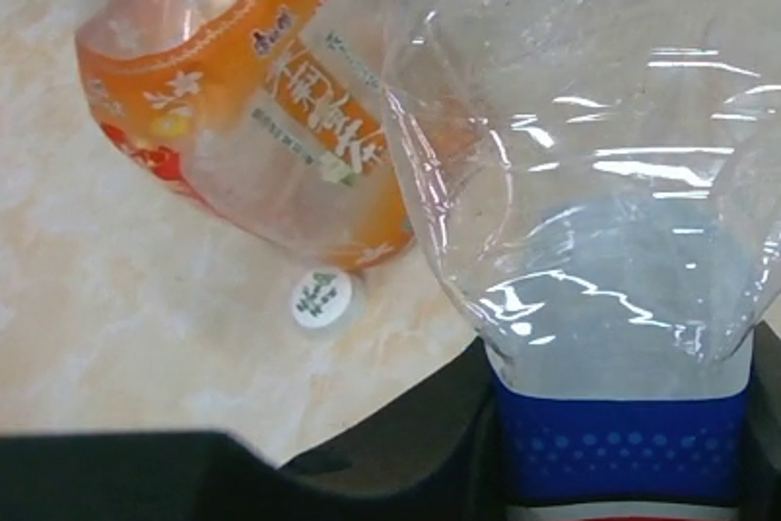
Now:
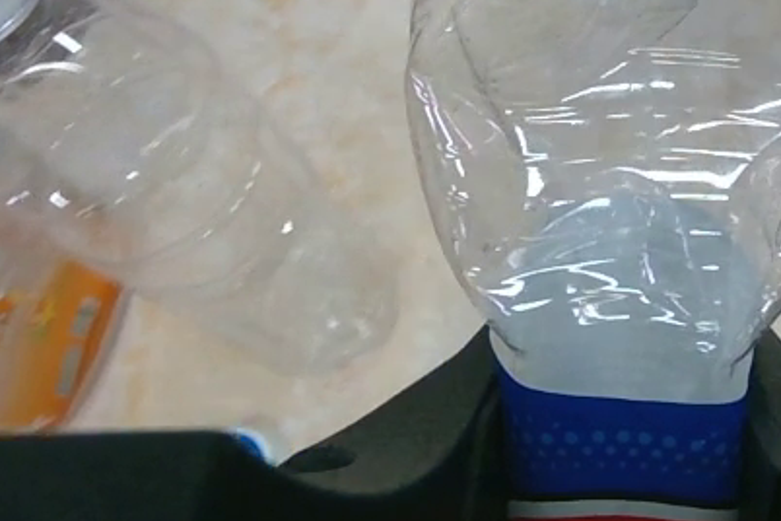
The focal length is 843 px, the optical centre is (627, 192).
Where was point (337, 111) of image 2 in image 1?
hidden
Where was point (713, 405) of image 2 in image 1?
on the gripper
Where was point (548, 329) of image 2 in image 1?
moved
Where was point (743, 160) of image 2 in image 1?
moved
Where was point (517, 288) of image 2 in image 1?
moved
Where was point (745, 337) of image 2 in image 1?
moved
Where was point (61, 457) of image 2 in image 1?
on the gripper
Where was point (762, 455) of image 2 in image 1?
on the gripper
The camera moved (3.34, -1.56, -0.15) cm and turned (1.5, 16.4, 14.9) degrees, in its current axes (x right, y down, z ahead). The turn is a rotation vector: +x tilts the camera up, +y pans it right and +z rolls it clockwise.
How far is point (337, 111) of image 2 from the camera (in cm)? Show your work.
Match in image 1: hidden, so can't triangulate
Depth by eye ≈ 38.0 cm
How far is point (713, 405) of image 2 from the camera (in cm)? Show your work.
Match in image 1: it moves with the camera, so can't triangulate
Depth by eye ≈ 8.9 cm
